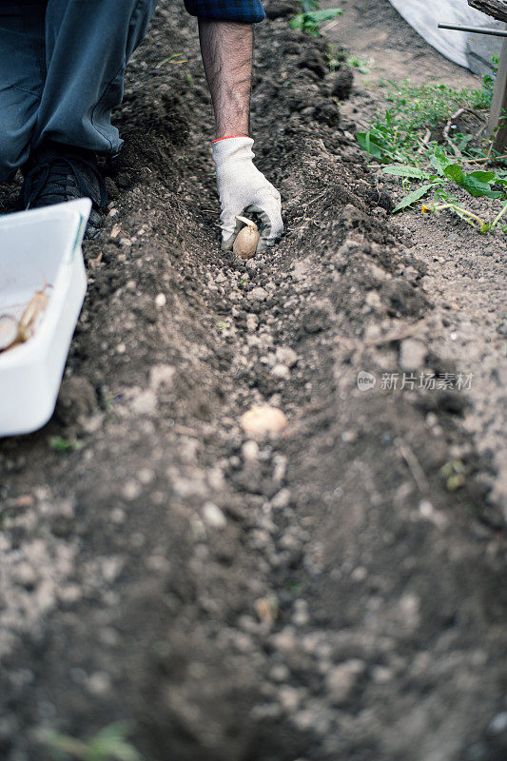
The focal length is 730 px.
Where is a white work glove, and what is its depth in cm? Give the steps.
Position in the image: (244, 192)
Edge pixels: (226, 137), (263, 249)
Apparent span = √((263 - 226)² + (249 - 137)²) = 118 px
Actual span ≈ 17.3 cm
Distance from the camera = focal length · actual span / apparent span = 730 · 17.3 / 118 = 107.0 cm
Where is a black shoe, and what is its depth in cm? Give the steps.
Position in the image: (63, 181)
Edge pixels: (26, 164), (107, 201)
Apparent span = √((107 - 26)² + (201 - 164)²) = 89 px
Actual span ≈ 12.8 cm
Distance from the camera = focal length · actual span / apparent span = 730 · 12.8 / 89 = 105.0 cm
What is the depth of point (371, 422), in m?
0.76
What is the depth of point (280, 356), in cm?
89.7
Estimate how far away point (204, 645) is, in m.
0.67
